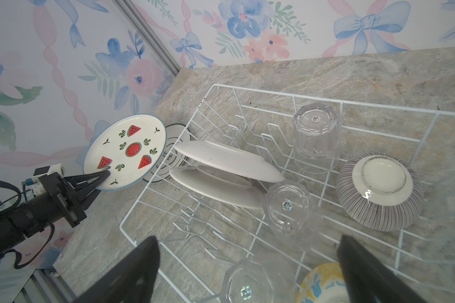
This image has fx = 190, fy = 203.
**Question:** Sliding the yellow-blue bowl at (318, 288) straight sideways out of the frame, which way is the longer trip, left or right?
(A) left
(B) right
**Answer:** (A)

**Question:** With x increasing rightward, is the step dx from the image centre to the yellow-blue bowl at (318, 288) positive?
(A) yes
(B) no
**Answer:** (A)

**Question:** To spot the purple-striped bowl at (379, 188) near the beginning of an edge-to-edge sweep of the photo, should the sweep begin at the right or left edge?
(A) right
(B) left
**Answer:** (A)

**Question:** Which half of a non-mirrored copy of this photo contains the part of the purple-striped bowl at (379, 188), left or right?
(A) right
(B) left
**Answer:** (A)

